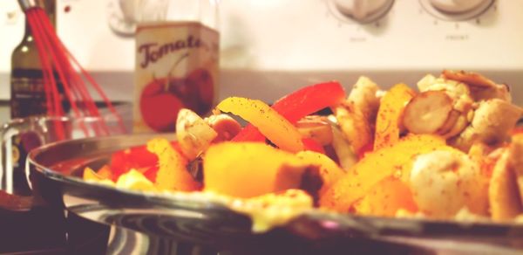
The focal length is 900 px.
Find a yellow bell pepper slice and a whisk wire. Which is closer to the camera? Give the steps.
Yellow bell pepper slice: at (379, 169), depth ≈ 45.6 cm
Whisk wire: at (65, 74), depth ≈ 80.1 cm
Depths: 45.6 < 80.1
Closer: yellow bell pepper slice
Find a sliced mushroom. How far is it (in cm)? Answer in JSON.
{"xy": [479, 86], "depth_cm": 51.6}
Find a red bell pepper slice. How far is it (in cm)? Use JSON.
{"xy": [299, 106], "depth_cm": 51.9}
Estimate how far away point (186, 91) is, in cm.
72.6
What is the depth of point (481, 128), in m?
0.487
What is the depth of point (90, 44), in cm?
80.1
